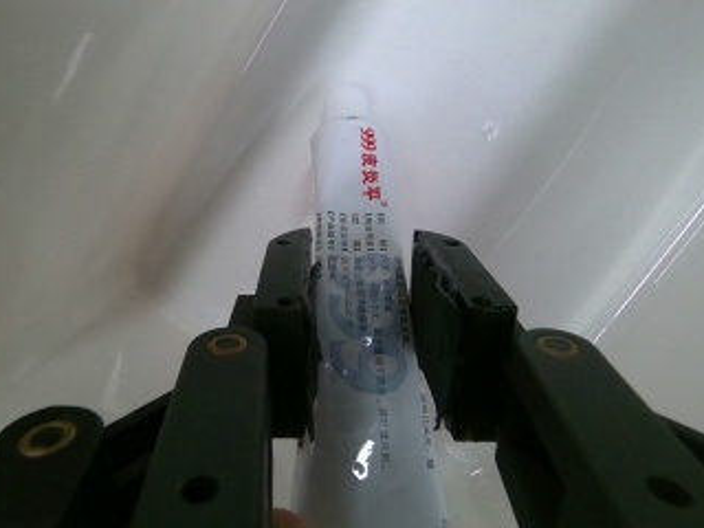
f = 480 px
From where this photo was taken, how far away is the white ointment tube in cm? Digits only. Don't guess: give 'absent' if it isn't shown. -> 10.4
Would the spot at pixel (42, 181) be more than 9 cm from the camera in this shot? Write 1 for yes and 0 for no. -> 1
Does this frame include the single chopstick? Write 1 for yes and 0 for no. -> 0
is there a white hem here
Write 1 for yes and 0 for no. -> 0
